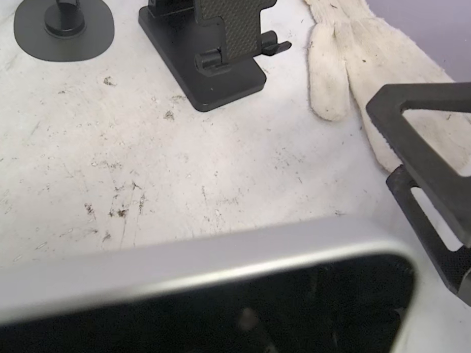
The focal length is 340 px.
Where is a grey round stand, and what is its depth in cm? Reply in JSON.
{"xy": [86, 42], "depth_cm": 29.0}
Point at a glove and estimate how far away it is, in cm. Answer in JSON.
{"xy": [364, 55], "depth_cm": 31.9}
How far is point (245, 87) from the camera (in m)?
0.284
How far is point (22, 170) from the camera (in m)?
0.235
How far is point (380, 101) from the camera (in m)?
0.166
